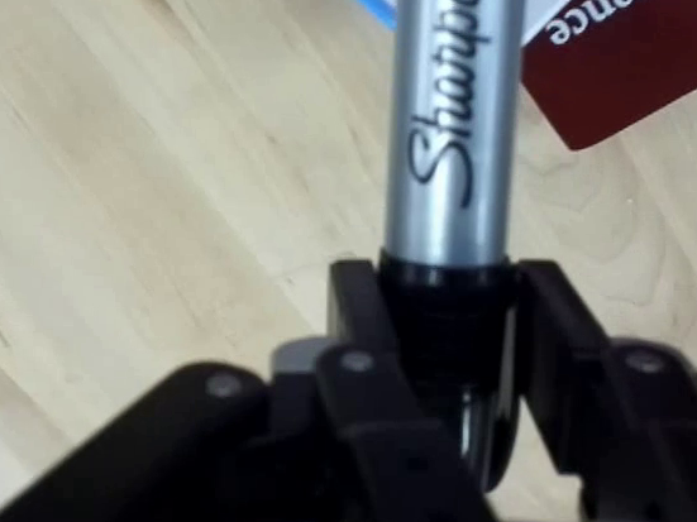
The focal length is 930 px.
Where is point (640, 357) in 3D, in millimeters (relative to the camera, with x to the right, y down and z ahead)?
(41, 13, 134)

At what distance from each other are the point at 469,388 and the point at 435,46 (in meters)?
0.056

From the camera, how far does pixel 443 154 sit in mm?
147

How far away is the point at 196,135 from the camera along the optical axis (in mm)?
407

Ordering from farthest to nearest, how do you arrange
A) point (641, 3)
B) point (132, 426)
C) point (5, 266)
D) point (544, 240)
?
point (5, 266)
point (544, 240)
point (641, 3)
point (132, 426)

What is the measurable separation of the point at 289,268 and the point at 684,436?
0.342 metres

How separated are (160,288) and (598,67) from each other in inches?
9.23

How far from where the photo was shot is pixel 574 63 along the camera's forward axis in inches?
13.21

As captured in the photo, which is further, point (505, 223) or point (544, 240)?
point (544, 240)

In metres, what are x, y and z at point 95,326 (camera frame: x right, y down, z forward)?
(-0.132, 0.034, 0.475)

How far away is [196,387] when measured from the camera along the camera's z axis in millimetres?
117

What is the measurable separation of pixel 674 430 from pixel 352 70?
29.4 centimetres

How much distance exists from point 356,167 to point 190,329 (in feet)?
0.423

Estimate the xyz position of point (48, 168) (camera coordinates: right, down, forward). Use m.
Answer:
(-0.140, -0.043, 0.424)

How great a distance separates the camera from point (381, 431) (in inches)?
4.12

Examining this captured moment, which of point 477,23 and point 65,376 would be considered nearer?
point 477,23

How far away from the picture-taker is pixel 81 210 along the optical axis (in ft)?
1.429

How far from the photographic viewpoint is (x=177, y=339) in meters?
0.473

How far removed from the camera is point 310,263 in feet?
1.438

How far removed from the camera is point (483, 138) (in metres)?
0.146

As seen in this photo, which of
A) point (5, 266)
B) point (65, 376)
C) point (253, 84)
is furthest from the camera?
point (65, 376)

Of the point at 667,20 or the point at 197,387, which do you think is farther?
the point at 667,20

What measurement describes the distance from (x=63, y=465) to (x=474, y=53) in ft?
0.279
